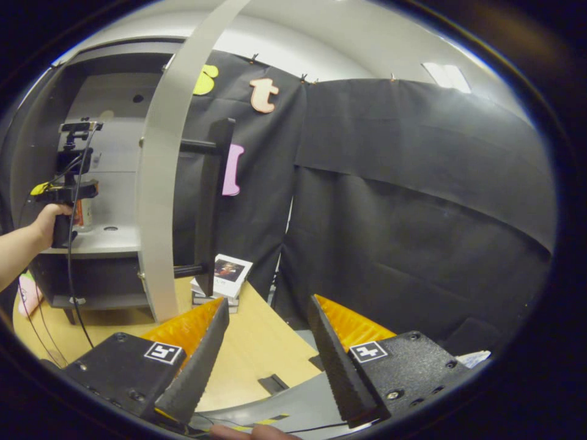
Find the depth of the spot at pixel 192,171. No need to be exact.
792 millimetres
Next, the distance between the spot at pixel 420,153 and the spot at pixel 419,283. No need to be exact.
660 millimetres
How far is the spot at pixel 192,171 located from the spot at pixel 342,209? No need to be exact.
760 millimetres
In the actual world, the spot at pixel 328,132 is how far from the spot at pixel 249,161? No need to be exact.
494 millimetres
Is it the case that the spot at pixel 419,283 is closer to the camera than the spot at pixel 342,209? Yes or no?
yes
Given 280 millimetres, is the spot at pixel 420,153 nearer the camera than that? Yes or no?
no
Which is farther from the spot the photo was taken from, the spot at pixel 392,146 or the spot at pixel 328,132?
the spot at pixel 328,132
